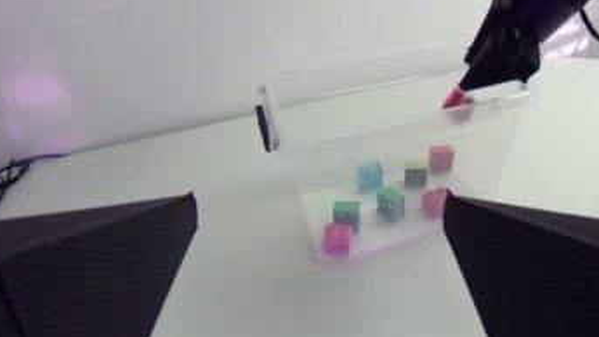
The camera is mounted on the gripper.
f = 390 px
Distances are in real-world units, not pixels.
What's the length of the vector from the spot at column 318, row 323 to the spot at column 568, row 191? Roughly is fine.
Answer:
about 0.39m
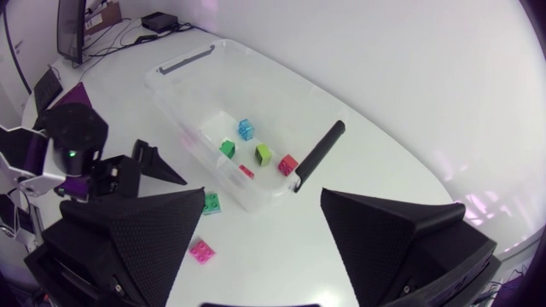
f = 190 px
What's the length of the vector from the spot at column 304, row 161 to the spot at column 351, row 205? Roughly is fine.
Answer:
about 0.12m
